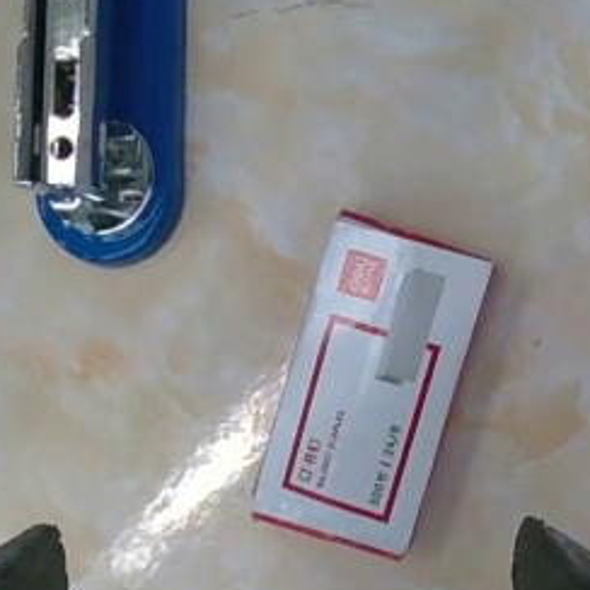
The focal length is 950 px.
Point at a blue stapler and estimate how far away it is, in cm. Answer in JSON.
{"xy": [105, 39], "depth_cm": 21.5}
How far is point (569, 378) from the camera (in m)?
0.221
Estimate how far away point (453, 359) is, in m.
0.217
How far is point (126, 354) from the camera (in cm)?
24.2
